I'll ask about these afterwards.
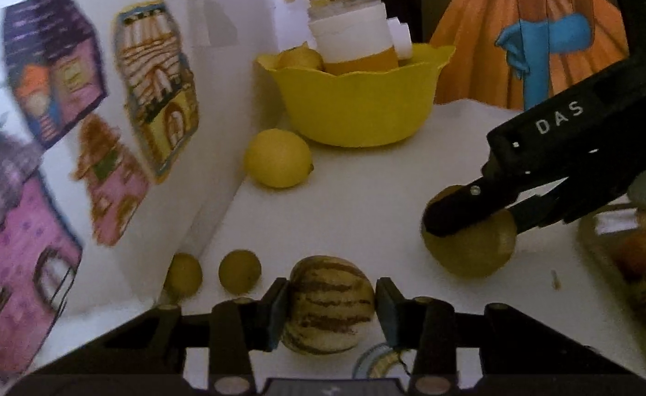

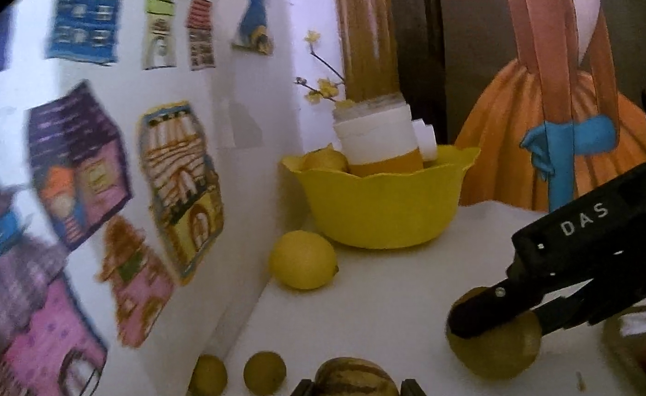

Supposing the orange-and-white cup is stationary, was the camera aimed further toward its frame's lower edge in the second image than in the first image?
no
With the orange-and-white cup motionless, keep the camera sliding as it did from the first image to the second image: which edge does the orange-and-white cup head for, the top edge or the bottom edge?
the bottom edge
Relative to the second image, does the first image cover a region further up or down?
down
